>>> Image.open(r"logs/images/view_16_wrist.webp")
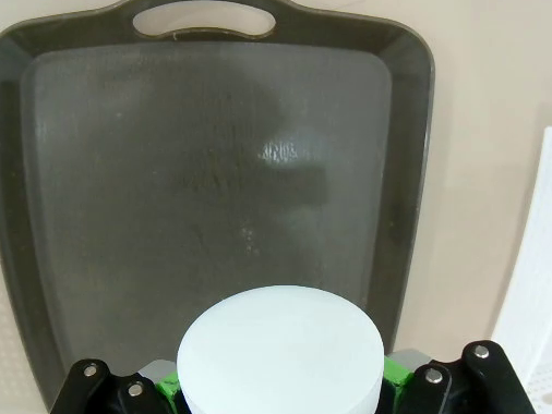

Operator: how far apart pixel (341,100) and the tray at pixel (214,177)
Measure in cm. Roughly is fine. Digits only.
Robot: 10
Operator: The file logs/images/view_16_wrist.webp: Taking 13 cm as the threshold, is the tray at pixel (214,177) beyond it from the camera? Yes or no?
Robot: yes
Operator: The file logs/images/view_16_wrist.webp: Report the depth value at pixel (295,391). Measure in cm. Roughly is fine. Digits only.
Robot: 9
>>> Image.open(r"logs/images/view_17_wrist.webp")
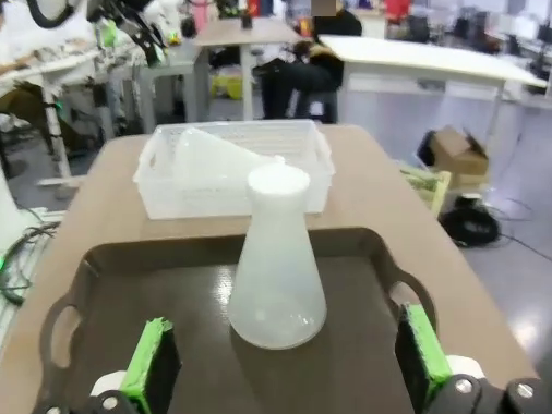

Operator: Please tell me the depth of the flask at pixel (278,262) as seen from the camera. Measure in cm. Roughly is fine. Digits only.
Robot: 34
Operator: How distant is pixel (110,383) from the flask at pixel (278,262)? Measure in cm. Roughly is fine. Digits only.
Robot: 24
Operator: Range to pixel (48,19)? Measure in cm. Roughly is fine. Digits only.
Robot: 53
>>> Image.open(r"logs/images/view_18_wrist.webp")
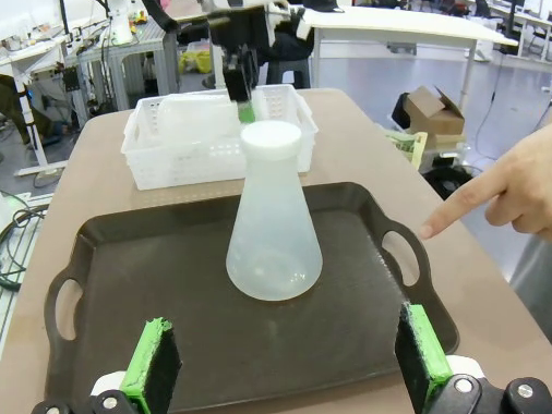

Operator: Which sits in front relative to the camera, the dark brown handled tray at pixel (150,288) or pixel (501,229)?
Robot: dark brown handled tray at pixel (150,288)
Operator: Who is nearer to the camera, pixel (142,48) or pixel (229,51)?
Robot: pixel (229,51)
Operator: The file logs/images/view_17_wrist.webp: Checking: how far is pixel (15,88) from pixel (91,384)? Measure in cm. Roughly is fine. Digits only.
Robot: 267
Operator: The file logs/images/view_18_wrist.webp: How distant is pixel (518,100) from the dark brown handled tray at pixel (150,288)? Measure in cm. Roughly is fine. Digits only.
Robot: 411
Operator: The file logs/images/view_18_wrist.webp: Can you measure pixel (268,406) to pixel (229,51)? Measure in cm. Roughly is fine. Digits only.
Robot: 44
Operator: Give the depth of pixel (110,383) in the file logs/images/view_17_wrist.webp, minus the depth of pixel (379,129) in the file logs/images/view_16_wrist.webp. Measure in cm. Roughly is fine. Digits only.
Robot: -16
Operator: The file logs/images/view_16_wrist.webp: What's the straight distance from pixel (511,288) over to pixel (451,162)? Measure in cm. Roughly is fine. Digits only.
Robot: 15
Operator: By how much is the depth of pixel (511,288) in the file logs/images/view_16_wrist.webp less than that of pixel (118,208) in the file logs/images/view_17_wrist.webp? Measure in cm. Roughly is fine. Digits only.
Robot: 28
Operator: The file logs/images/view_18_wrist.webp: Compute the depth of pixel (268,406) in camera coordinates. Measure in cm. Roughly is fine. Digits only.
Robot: 31
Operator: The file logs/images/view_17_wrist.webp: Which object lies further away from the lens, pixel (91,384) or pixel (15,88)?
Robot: pixel (15,88)
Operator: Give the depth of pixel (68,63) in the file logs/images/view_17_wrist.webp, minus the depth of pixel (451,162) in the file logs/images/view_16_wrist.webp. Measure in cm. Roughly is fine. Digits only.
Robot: 173
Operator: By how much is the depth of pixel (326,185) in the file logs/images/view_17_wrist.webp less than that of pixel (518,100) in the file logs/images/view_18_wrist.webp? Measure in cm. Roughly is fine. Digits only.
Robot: 282
